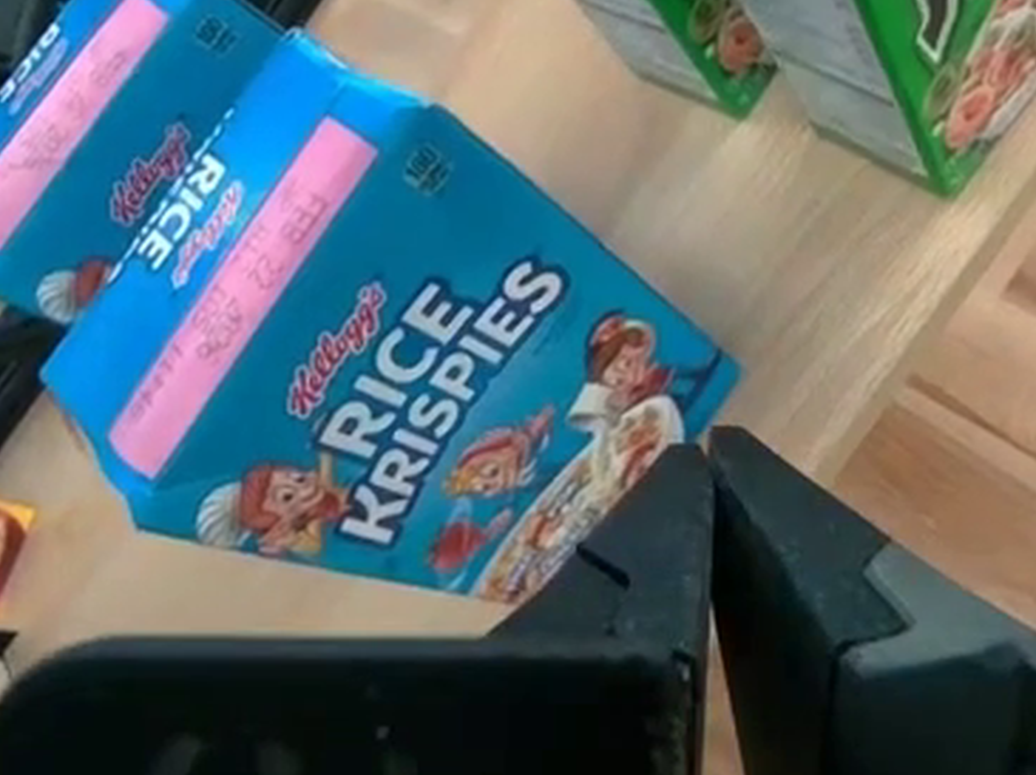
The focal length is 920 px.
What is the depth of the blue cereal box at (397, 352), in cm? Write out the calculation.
Actual size ≈ 7.1 cm
Opposite edges: (236, 548), (532, 189)
Apparent size = √((532 - 236)² + (548 - 189)²) = 465 px
Distance = focal length · actual size / apparent size = 920 · 7.1 / 465 = 14.0 cm
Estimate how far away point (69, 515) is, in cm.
57.5
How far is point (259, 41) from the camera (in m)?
0.177
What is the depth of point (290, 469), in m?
0.139
